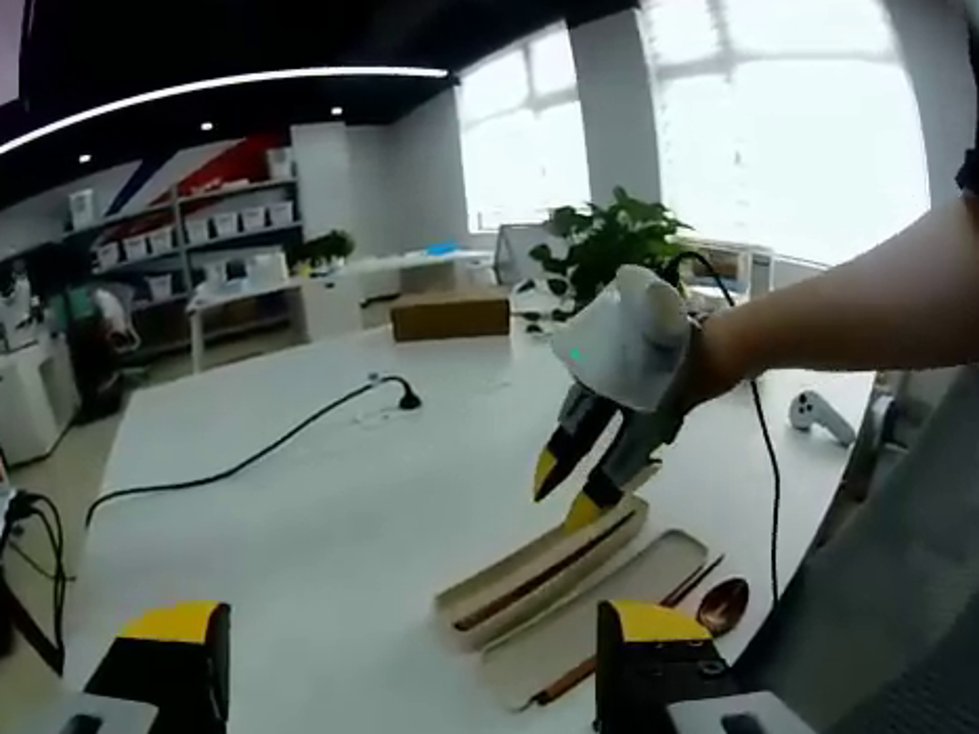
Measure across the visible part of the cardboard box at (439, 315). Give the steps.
True size ≈ 29.7 cm
Opposite edges: (390, 319), (508, 311)
Size in pixels = √((508 - 390)² + (319 - 311)²) = 118 px
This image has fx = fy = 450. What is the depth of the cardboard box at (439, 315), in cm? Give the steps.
Depth = focal length × true size / size in pixels = 450 × 29.7 / 118 = 113.3 cm
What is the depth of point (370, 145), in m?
5.493
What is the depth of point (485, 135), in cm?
393.9
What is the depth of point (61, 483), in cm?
220.3
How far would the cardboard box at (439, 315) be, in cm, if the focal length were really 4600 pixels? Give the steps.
Depth = focal length × true size / size in pixels = 4600 × 29.7 / 118 = 1157.8 cm
